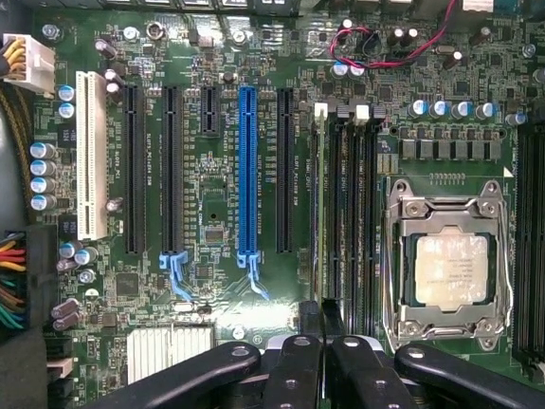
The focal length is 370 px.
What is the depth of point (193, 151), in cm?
20.7
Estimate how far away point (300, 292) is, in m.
0.21
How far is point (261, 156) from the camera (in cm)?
21.0
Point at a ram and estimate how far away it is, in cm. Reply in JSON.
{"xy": [320, 204], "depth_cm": 21.1}
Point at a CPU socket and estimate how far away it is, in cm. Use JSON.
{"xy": [453, 267], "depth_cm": 21.4}
